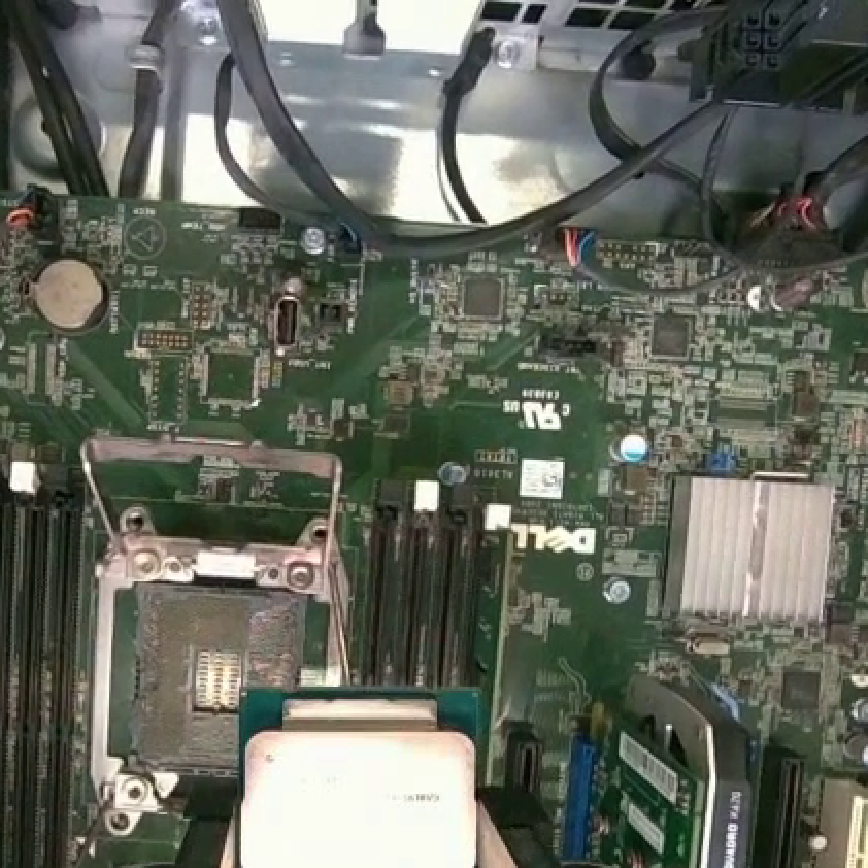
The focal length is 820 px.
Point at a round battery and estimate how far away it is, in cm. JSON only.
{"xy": [69, 293], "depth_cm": 24.0}
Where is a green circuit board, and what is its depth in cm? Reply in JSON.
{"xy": [481, 370], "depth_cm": 24.9}
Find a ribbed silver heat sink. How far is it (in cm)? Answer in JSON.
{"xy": [749, 545], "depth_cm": 24.2}
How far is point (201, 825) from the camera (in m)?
0.13
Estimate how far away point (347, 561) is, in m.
0.25
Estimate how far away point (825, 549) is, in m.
0.24
